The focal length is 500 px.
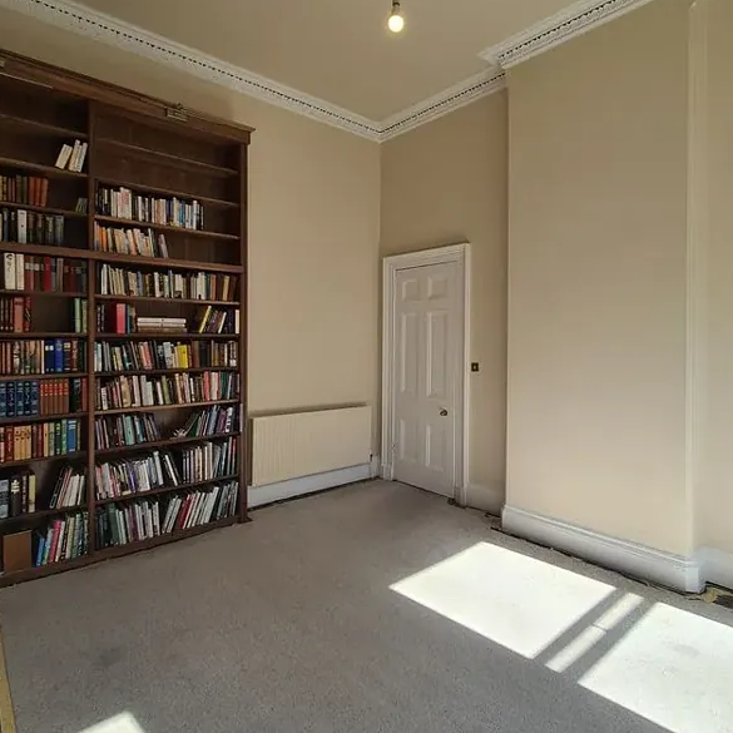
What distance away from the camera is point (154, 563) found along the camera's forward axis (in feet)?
10.4

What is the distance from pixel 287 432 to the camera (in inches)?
165

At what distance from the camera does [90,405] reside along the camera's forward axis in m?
3.09

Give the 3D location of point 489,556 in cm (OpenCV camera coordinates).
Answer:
(78, 120, 325)

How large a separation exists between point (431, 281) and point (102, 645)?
11.2ft

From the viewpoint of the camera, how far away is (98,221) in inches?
124

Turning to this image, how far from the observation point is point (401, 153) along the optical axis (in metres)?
4.73

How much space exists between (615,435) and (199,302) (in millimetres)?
2881

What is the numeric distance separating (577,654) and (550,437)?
1429 millimetres

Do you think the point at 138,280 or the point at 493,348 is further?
the point at 493,348

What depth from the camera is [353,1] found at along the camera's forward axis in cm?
298

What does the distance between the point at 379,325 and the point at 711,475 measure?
2.98 m

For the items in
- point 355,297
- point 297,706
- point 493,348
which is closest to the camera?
point 297,706

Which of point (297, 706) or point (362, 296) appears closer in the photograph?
point (297, 706)

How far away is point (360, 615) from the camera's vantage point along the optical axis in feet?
8.52

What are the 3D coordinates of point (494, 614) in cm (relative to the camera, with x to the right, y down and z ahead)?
(64, 124, 259)

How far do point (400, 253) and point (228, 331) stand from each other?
1848 mm

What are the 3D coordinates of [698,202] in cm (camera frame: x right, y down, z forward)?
(189, -94, 277)

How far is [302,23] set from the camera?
3.22 meters

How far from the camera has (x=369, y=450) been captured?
4.86 m

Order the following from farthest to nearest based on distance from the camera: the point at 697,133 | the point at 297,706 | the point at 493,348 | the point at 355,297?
the point at 355,297, the point at 493,348, the point at 697,133, the point at 297,706

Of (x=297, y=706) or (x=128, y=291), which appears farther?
(x=128, y=291)

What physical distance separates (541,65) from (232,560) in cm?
386
